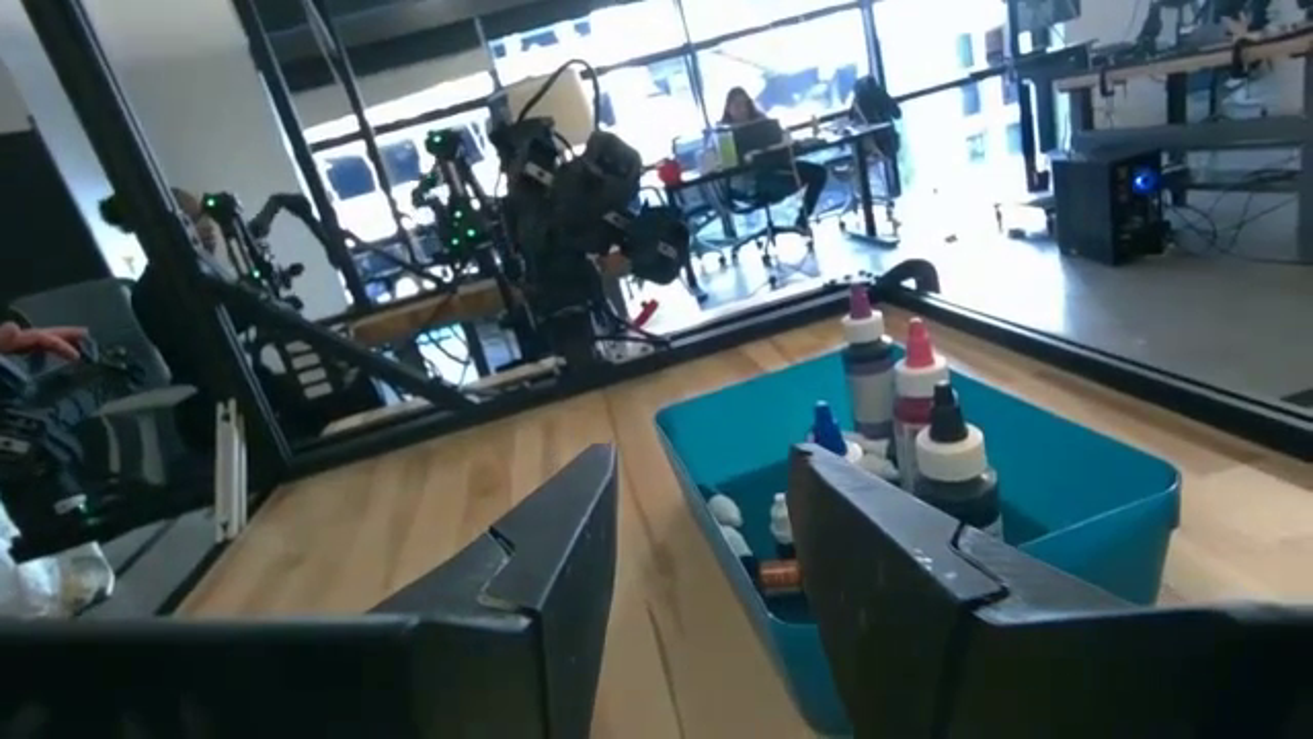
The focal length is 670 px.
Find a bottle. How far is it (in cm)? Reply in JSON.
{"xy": [955, 475], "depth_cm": 27.9}
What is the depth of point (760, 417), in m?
0.489
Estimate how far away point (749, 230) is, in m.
3.900
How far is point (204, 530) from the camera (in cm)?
65.2
